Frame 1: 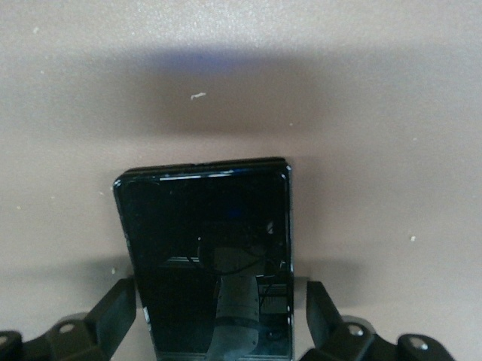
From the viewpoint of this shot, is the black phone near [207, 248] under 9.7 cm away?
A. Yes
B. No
B
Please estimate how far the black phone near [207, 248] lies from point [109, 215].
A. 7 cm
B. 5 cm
B
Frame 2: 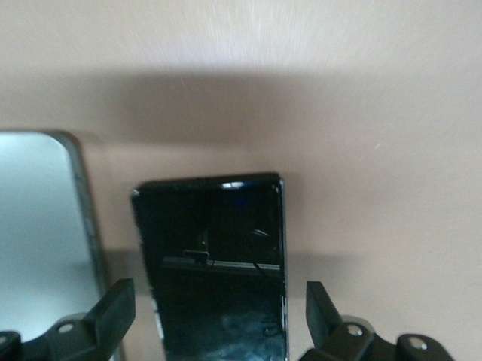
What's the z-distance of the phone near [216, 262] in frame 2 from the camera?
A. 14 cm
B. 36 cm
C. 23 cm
A
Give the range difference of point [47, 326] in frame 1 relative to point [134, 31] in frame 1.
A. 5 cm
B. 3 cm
A
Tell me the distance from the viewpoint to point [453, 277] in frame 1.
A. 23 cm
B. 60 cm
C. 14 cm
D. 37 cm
C
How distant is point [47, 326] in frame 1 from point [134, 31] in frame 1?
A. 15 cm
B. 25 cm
A
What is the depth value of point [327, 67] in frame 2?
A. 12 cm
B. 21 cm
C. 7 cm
A
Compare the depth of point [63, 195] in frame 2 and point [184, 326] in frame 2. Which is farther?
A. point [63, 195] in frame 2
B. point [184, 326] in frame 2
B
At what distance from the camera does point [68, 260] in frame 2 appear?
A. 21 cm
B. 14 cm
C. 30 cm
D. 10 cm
B
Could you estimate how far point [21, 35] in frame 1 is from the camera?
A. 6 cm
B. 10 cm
B
